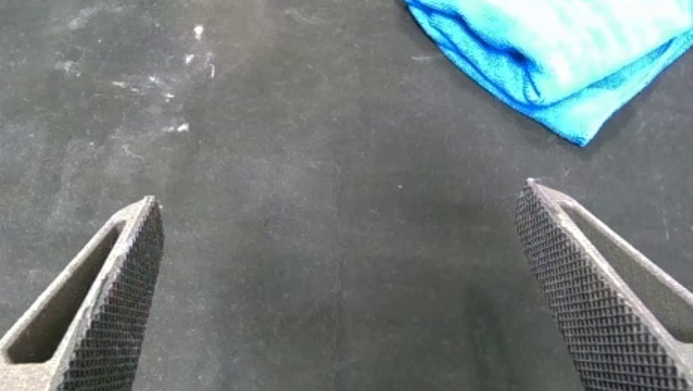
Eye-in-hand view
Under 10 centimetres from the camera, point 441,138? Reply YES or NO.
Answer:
NO
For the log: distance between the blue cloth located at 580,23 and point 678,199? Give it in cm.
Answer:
9.6
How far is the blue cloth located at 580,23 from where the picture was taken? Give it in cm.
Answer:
25.0
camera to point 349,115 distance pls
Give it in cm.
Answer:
24.1
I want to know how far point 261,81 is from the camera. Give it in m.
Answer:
0.243
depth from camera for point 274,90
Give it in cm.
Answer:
24.2
